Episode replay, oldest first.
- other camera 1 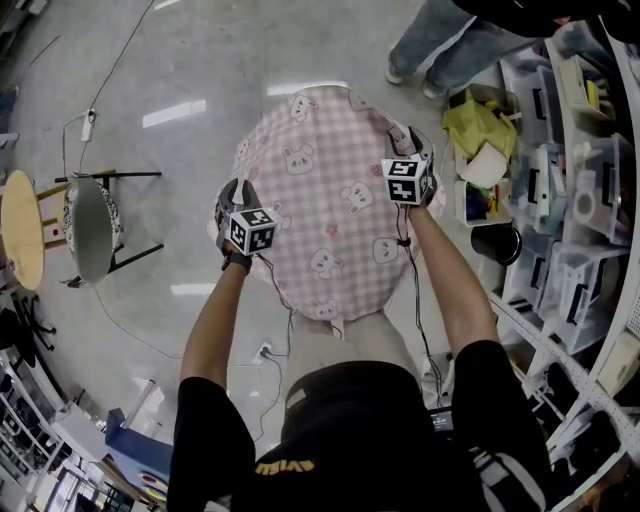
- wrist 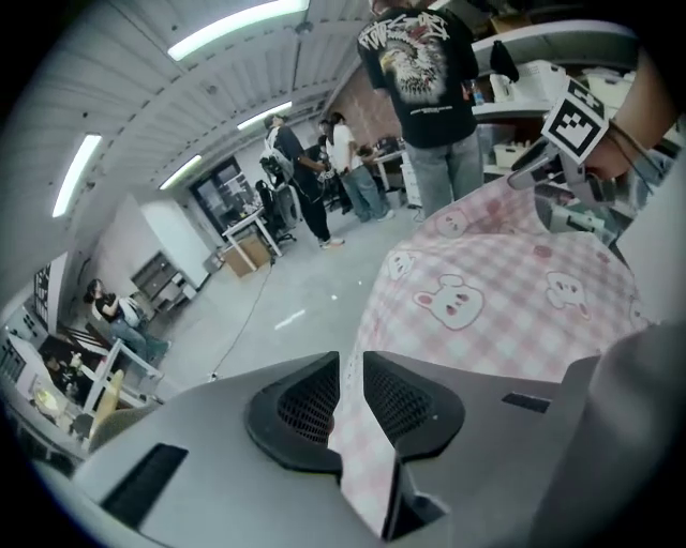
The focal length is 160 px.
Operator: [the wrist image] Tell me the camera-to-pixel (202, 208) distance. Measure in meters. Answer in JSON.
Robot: {"value_m": 3.84}
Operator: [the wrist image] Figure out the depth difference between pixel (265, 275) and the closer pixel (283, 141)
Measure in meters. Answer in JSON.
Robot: {"value_m": 0.86}
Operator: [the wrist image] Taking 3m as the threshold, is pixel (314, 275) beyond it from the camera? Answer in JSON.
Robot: {"value": false}
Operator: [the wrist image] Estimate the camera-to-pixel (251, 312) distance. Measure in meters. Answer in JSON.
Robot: {"value_m": 1.53}
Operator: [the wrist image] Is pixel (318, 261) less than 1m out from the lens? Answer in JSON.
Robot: {"value": false}
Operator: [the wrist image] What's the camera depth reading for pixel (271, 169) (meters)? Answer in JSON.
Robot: {"value_m": 1.34}
